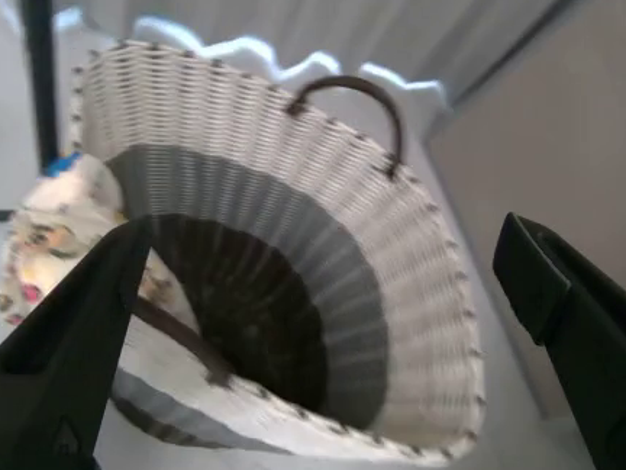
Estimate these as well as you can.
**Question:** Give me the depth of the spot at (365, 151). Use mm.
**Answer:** 559 millimetres.

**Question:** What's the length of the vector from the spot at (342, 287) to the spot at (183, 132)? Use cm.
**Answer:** 31.6 centimetres.

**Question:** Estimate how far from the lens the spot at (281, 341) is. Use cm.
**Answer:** 81.6 centimetres.

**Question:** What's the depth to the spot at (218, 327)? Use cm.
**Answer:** 81.2 centimetres.

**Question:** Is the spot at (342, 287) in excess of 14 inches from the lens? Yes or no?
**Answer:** Yes.

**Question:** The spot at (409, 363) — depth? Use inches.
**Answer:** 22.6 inches.

